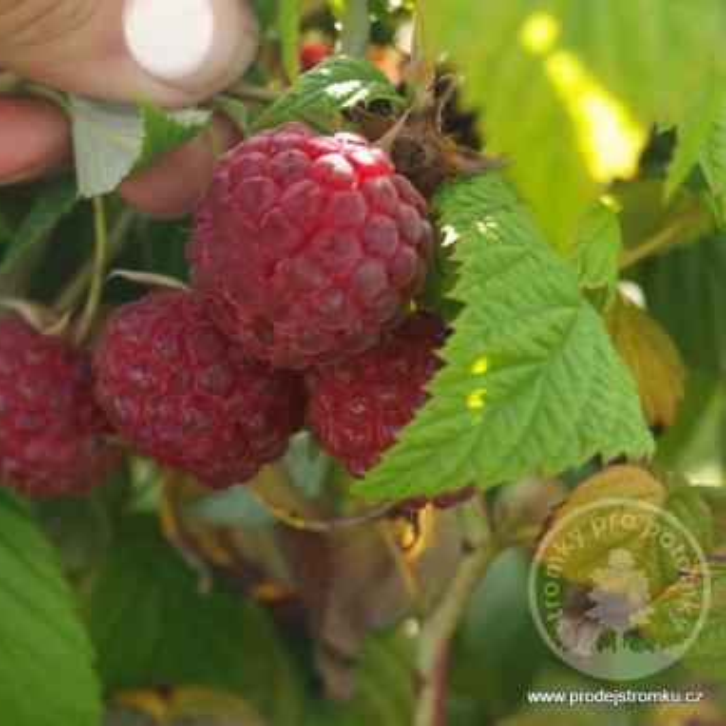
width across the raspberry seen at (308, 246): 0.8in
